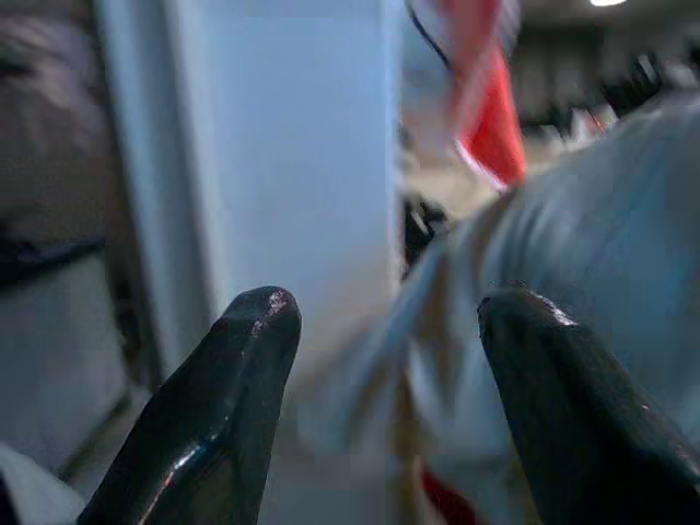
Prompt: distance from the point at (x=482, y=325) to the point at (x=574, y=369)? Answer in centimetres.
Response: 3.7 cm.

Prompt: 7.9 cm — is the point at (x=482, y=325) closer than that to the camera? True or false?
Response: False.

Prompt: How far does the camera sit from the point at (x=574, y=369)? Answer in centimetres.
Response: 6.7 cm.

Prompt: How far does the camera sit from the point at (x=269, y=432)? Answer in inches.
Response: 3.1 in.

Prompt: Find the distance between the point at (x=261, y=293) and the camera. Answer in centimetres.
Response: 9.2 cm.

